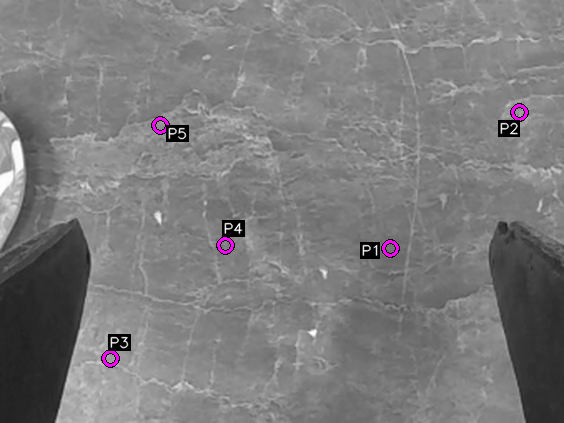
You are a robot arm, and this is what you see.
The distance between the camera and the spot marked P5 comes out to 31 cm.
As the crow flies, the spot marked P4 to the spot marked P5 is 6 cm.
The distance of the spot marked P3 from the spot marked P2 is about 20 cm.
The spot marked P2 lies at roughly 30 cm from the camera.
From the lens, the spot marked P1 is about 29 cm away.
